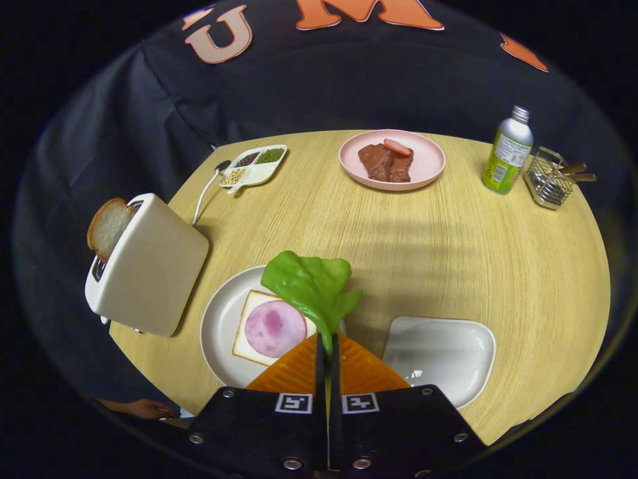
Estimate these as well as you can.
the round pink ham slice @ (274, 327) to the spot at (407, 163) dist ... 0.37 meters
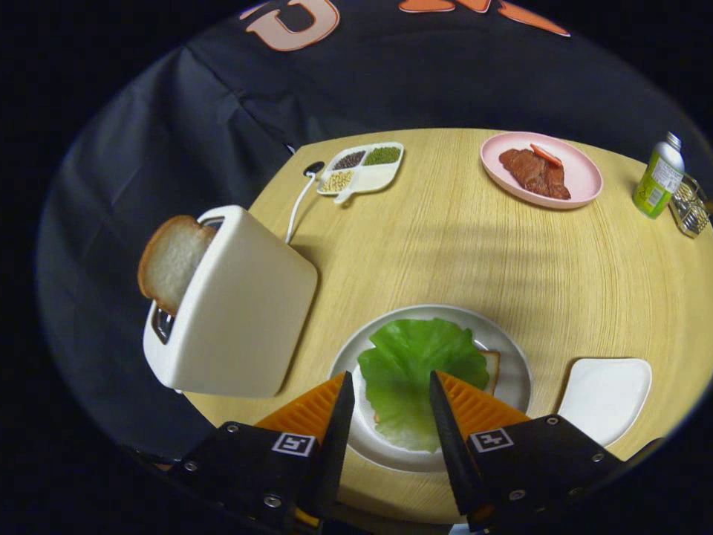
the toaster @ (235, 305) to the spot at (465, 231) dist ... 0.28 meters
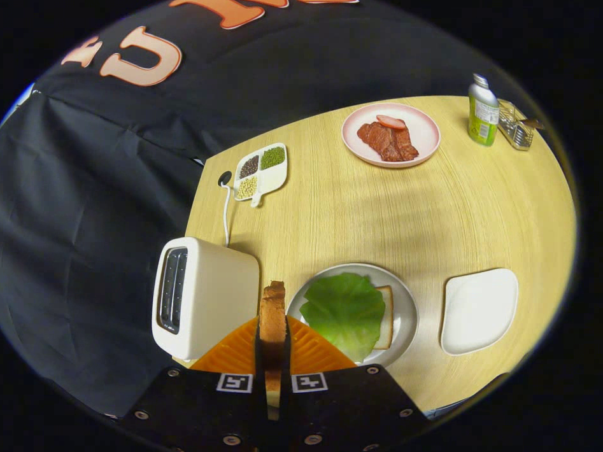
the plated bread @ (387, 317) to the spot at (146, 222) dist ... 1.00 meters
